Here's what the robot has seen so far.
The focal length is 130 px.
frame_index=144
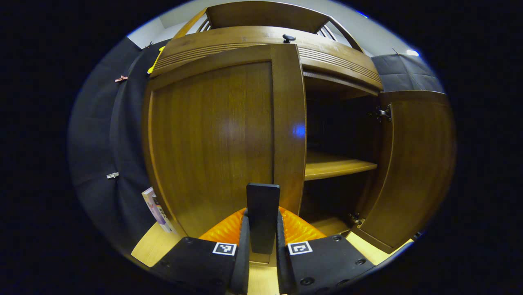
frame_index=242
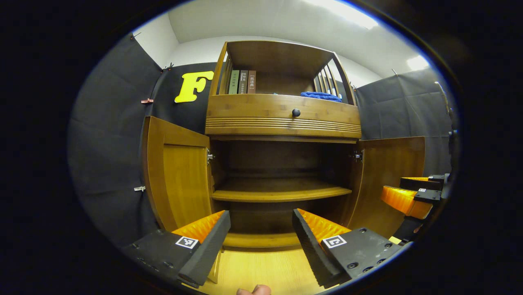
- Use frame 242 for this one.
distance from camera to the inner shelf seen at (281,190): 0.50 metres
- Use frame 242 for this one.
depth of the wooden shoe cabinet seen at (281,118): 0.38 metres
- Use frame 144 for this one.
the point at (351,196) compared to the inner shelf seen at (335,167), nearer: the inner shelf seen at (335,167)
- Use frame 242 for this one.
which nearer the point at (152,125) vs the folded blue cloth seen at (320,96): the point at (152,125)
